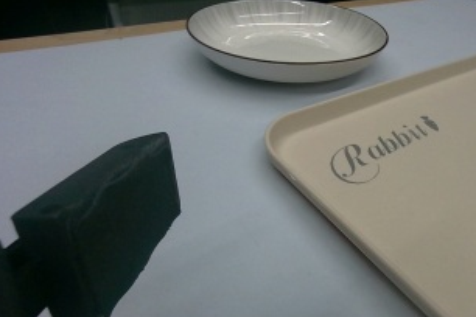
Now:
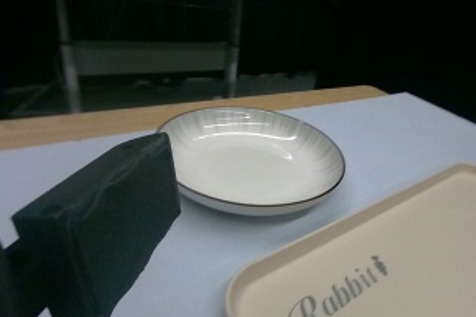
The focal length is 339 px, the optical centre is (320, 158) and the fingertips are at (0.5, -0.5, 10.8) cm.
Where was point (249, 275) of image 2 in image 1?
[290, 123]
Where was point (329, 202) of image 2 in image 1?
[372, 76]
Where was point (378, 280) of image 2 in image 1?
[429, 134]
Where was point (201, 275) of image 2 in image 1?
[241, 128]
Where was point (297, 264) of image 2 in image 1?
[340, 120]
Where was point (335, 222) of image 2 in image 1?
[378, 85]
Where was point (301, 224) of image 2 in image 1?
[343, 90]
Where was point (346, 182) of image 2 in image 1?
[390, 62]
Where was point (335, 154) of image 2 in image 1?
[377, 30]
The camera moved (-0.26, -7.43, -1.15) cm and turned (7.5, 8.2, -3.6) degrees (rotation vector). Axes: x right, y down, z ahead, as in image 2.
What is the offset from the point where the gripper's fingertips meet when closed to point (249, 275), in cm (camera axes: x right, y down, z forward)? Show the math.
Same point in image 1: (290, 123)
Lens distortion: small
With the camera's turn undone = (290, 123) rotated by (-7.5, -8.2, 3.6) degrees = (241, 164)
Disparity in y = 164 − 275 = -111 px
Pixels from centre = 164 − 158 = 6 px
Depth = (focal length × move down − pixels from centre × move ahead) / disparity = (339 × (-7.43) − 6 × (-1.15)) / (-111) = (-2518.77 − (-6.9)) / (-111) = -2511.87 / (-111) = 22.6 cm
Right of the camera = (x − centre x) × depth / focal length = (249 − 320) × 22.6 / 339 = -4.7 cm
Down from the camera = (y − centre y) × depth / focal length = (275 − 158) × 22.6 / 339 = 7.8 cm
Offset = (right, down, depth) − fingertips = (-4.7, 7.8, 22.6) − (0.5, -0.5, 10.8) = (-5.2, 8.3, 11.8) cm
Between the fingers? no
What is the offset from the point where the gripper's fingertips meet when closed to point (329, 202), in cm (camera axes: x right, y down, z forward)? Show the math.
Same point in image 1: (372, 76)
Lens distortion: small
With the camera's turn undone = (372, 76) rotated by (-7.5, -8.2, 3.6) degrees = (326, 124)
Disparity in y = 124 − 202 = -78 px
Pixels from centre = 124 − 158 = -34 px
Depth = (focal length × move down − pixels from centre × move ahead) / disparity = (339 × (-7.43) − (-34) × (-1.15)) / (-78) = (-2518.77 − 39.1) / (-78) = -2557.87 / (-78) = 32.8 cm
Right of the camera = (x − centre x) × depth / focal length = (329 − 320) × 32.8 / 339 = 0.9 cm
Down from the camera = (y − centre y) × depth / focal length = (202 − 158) × 32.8 / 339 = 4.3 cm
Offset = (right, down, depth) − fingertips = (0.9, 4.3, 32.8) − (0.5, -0.5, 10.8) = (0.4, 4.8, 22.0) cm
Between the fingers? no
